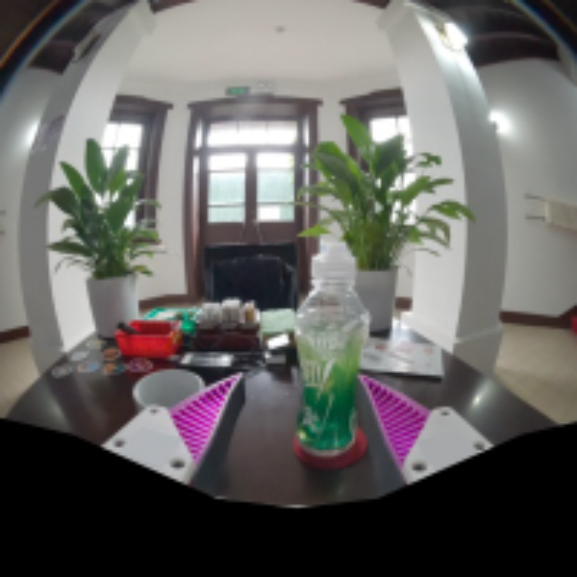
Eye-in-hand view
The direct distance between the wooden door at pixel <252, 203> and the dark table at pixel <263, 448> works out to 3.57 metres.
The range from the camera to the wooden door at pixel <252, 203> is 3.50 metres.
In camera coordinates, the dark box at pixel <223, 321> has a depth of 0.56 metres.
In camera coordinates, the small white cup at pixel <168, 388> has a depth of 0.26 metres.
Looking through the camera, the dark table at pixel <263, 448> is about 0.26 metres away.
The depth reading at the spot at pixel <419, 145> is 1.14 metres.
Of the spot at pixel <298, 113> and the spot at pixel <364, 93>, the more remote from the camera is the spot at pixel <298, 113>.
